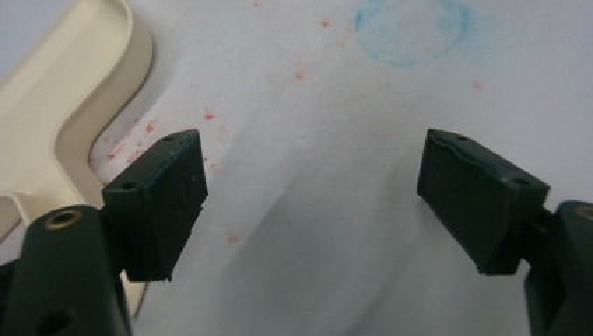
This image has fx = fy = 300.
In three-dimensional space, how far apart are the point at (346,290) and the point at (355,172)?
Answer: around 42 millimeters
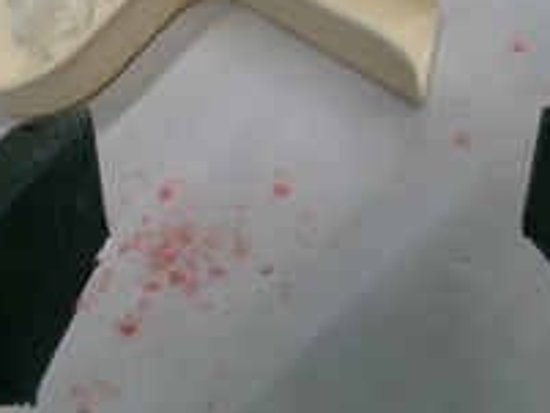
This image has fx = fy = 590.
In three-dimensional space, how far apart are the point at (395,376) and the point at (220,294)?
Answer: around 45 millimeters
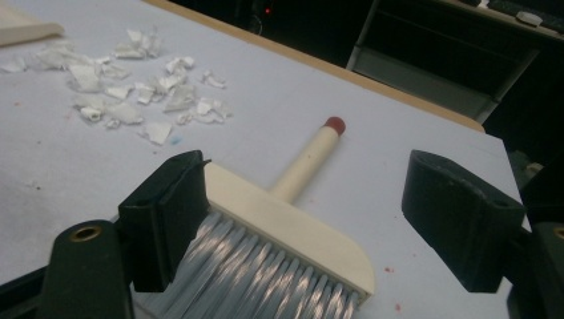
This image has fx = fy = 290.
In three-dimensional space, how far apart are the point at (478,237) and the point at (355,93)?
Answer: around 364 millimeters
